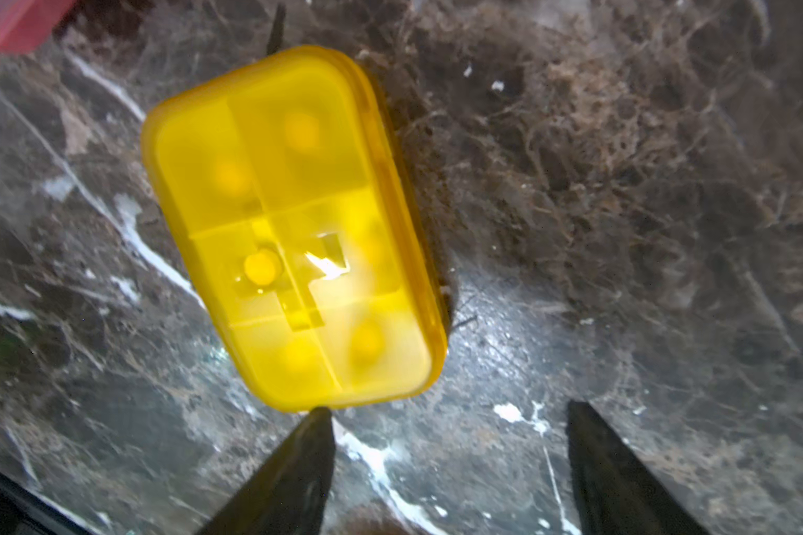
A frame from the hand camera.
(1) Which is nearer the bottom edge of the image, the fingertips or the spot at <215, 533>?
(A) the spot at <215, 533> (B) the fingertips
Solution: (A)
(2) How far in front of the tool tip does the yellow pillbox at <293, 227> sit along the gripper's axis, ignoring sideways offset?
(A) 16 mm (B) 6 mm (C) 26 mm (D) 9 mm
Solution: (C)
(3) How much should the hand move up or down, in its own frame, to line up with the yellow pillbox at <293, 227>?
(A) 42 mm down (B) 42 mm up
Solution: (B)
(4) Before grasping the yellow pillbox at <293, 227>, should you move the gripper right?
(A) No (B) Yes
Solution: (A)
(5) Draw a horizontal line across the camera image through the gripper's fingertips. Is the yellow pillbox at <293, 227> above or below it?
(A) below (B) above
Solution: (B)
